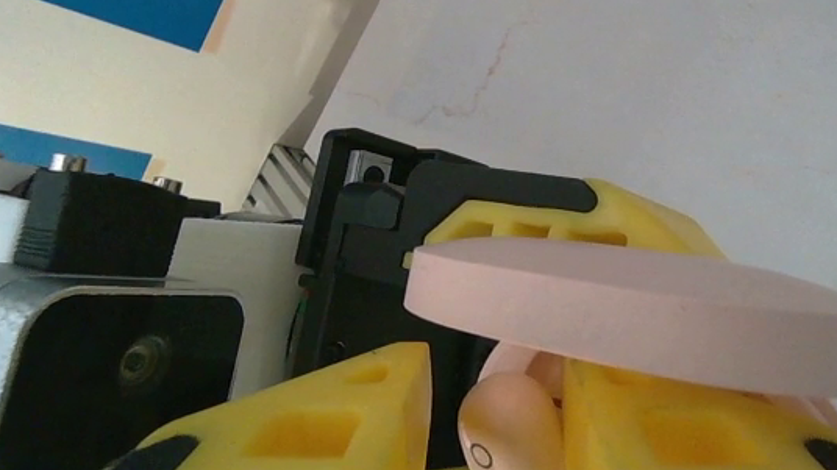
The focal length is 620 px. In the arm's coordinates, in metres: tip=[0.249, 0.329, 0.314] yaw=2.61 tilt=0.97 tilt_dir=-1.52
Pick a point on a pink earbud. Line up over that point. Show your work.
Pink earbud: pixel (516, 447)
Spot straight below the gripper: (537, 370)
Gap right in the picture ≈ -0.003 m
Gap up in the picture ≈ -0.012 m
Picture right, in the arm's axes = (cos(yaw), sin(yaw)) = (cos(2.61), sin(2.61)) = (-0.862, 0.507)
Picture up, in the arm's axes = (-sin(yaw), cos(yaw)) = (-0.507, -0.862)
Move = gap right * picture right + gap up * picture up = -0.003 * (-0.862, 0.507) + (-0.012) * (-0.507, -0.862) = (0.009, 0.009) m
Goal = tip + move = (0.249, 0.329) + (0.009, 0.009) = (0.258, 0.338) m
Length of the move = sqrt(0.009^2 + 0.009^2) = 0.013 m
Lined up already (within 0.02 m)? 0.013 < 0.02, so yes
